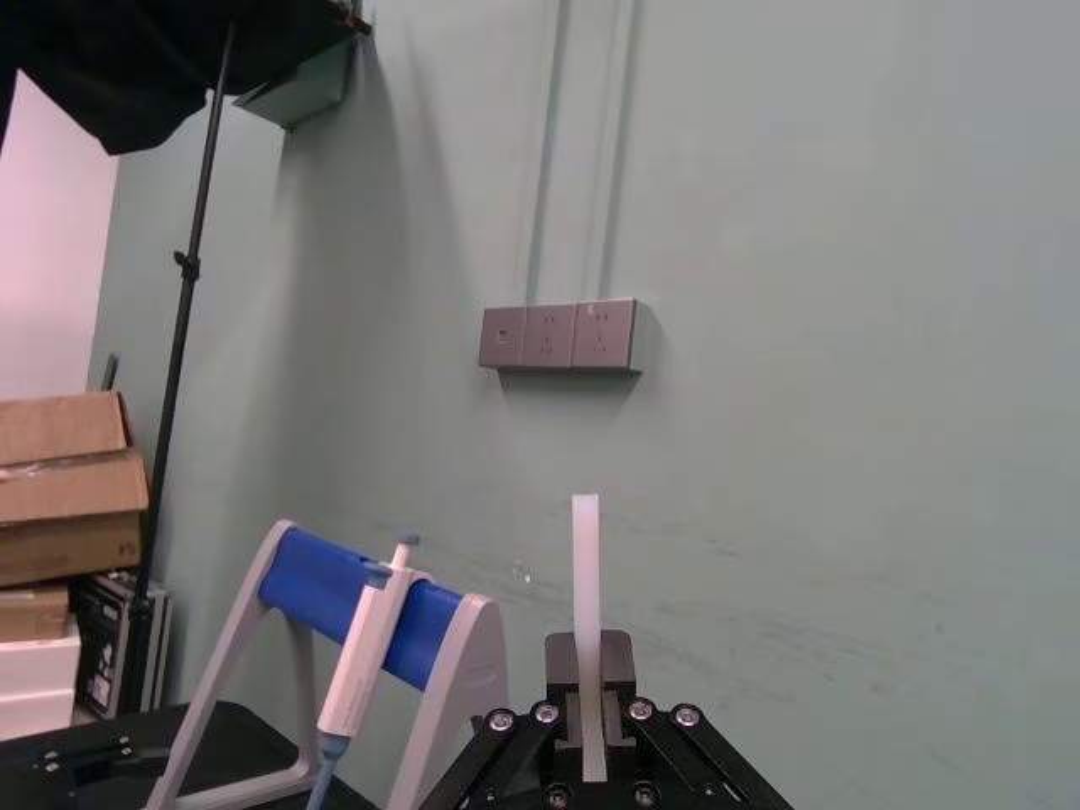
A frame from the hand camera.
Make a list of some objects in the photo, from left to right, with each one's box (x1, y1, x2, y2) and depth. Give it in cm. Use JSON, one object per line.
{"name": "cardboard box", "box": [0, 586, 69, 643], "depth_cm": 146.8}
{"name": "white foam box", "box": [0, 616, 81, 700], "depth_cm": 146.5}
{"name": "cardboard box", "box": [0, 393, 148, 587], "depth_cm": 156.4}
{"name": "black light stand", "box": [120, 22, 236, 714], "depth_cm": 112.7}
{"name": "blue and white pipette stand", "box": [145, 521, 508, 810], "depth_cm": 47.9}
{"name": "wall power socket", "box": [479, 299, 648, 373], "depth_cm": 83.4}

